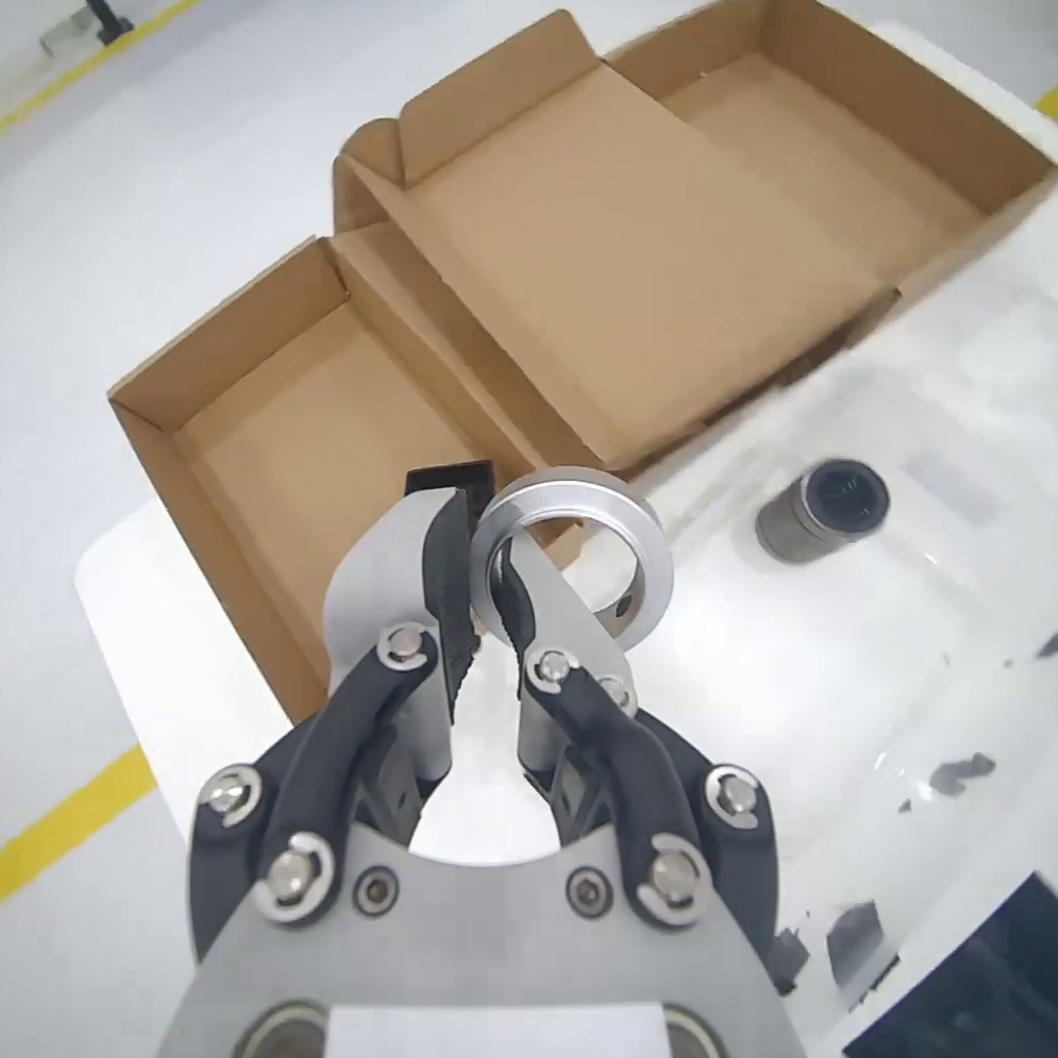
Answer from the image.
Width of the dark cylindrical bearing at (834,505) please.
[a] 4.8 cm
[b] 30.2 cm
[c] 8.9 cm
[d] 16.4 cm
[a] 4.8 cm

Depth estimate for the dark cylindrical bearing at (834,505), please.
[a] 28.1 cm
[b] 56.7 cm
[a] 28.1 cm

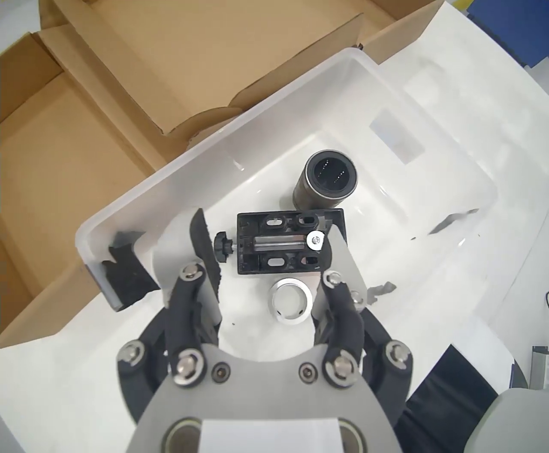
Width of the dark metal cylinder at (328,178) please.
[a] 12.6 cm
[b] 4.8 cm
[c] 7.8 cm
[b] 4.8 cm

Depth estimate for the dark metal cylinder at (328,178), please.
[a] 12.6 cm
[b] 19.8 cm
[b] 19.8 cm

